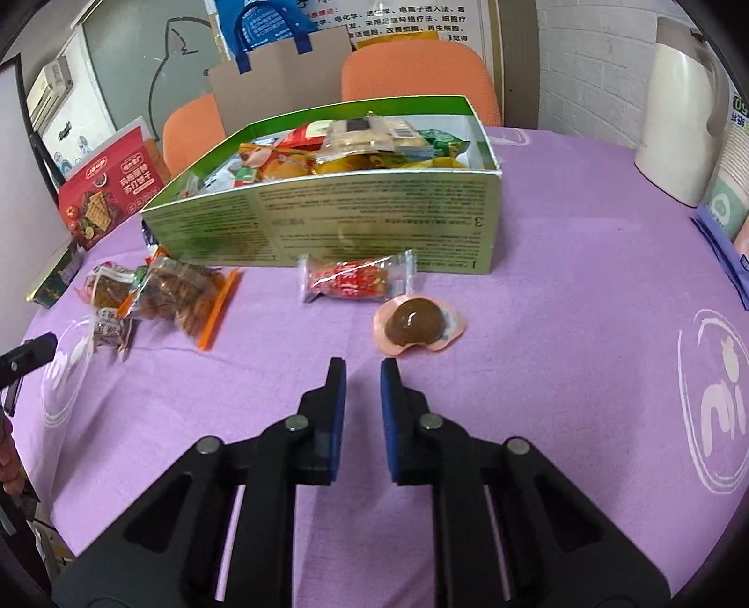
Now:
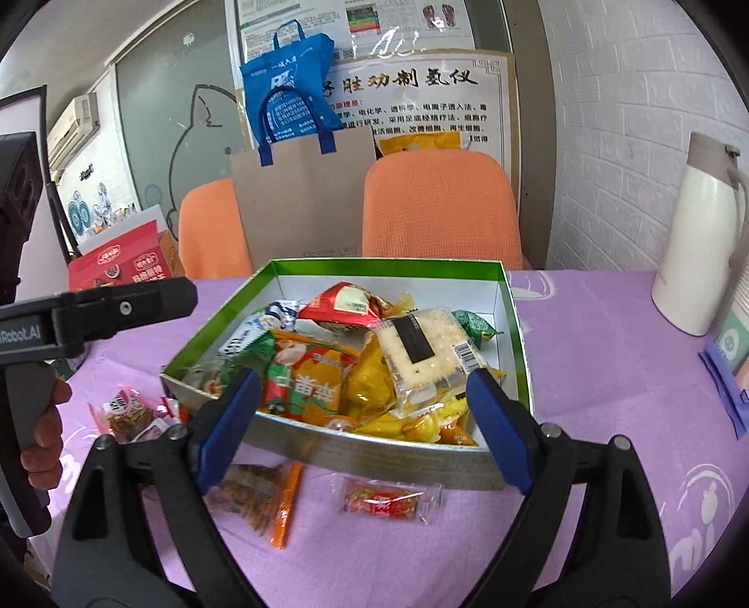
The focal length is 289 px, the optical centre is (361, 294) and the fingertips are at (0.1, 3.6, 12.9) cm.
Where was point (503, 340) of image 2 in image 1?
[471, 148]
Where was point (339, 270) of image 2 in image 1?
[311, 118]
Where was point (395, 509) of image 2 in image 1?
[363, 278]
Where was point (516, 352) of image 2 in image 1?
[483, 152]
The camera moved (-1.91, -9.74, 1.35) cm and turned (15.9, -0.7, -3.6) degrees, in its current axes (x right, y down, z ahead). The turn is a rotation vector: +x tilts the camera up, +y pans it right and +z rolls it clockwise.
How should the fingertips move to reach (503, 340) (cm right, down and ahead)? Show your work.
Match in image 1: (471, 148)
Lens distortion: too large to triangulate
Estimated depth ≈ 23.9 cm
Right of the camera ≈ 13.0 cm
Down from the camera ≈ 4.2 cm
From the fingertips = (right, down, depth) - fingertips = (13.0, 4.2, 23.9) - (0.1, 3.6, 12.9) = (12.9, 0.6, 11.0) cm
Would closing now pinch that exact spot? no
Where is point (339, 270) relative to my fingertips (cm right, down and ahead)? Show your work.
Match in image 1: (311, 118)
Lens distortion: too large to triangulate
Estimated depth ≈ 33.5 cm
Right of the camera = (x - centre x) * depth / focal length = (339 - 361) * 33.5 / 289 = -2.6 cm
Down from the camera = (y - centre y) * depth / focal length = (270 - 294) * 33.5 / 289 = -2.8 cm
From the fingertips = (right, down, depth) - fingertips = (-2.6, -2.8, 33.5) - (0.1, 3.6, 12.9) = (-2.7, -6.4, 20.6) cm
Would closing now pinch that exact spot? no
